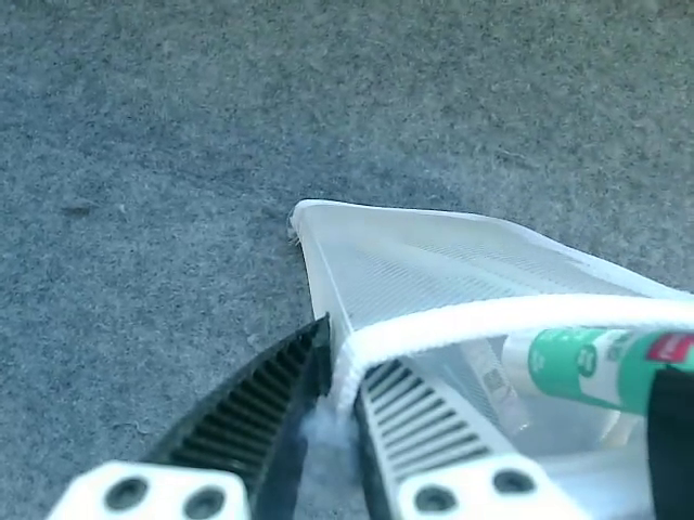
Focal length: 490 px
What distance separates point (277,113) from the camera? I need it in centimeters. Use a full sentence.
Relative to the camera, point (277,113) sits at a depth of 32.2cm.

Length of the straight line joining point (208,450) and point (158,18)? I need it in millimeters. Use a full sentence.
Going straight from point (208,450) to point (158,18) covers 333mm.

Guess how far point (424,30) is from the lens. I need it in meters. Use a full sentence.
Point (424,30) appears at a camera distance of 0.330m.

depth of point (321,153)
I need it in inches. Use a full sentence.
Point (321,153) lies at roughly 12.5in from the camera.

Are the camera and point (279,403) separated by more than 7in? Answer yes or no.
No

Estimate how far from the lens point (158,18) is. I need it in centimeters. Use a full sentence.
In this image, the depth of point (158,18) is roughly 33.3cm.

